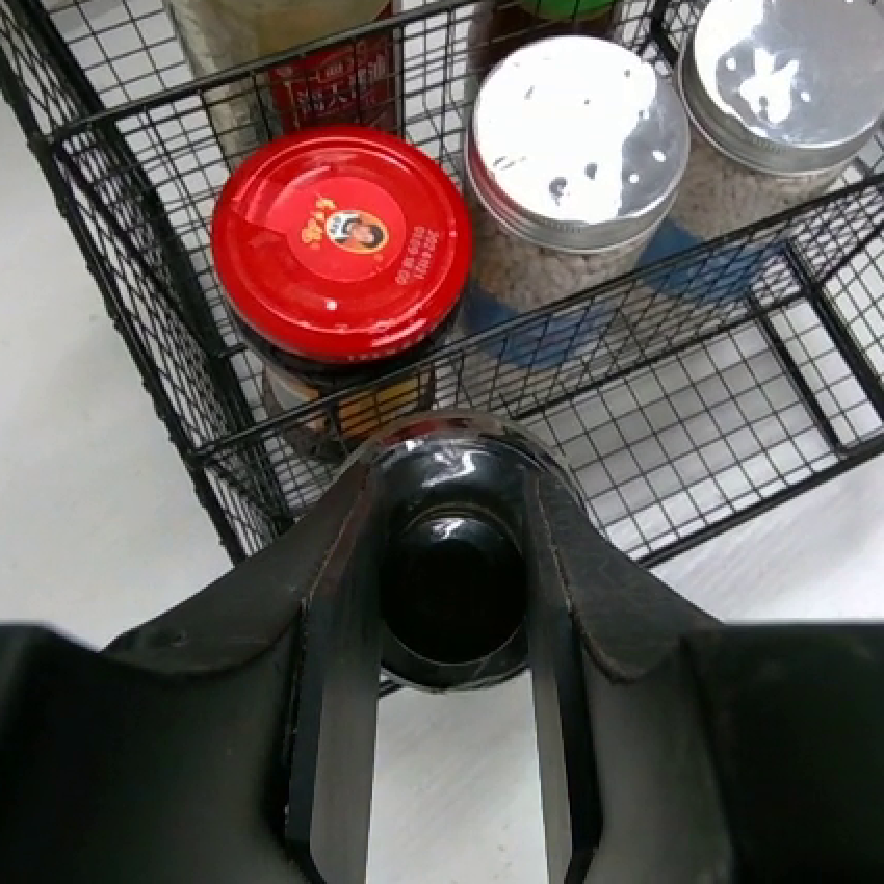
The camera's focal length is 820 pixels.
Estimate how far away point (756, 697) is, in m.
0.03
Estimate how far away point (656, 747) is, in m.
0.05
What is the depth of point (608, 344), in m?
0.38
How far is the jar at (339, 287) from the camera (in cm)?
20.5
